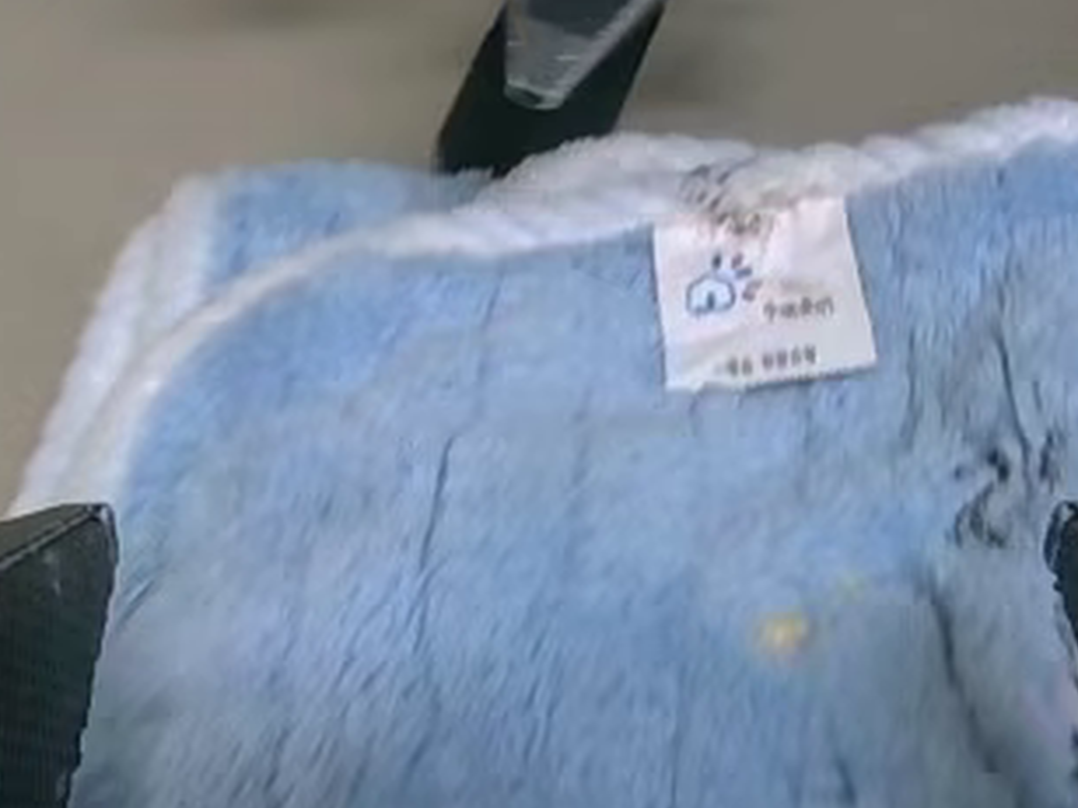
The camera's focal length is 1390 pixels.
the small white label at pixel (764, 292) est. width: 22 millimetres
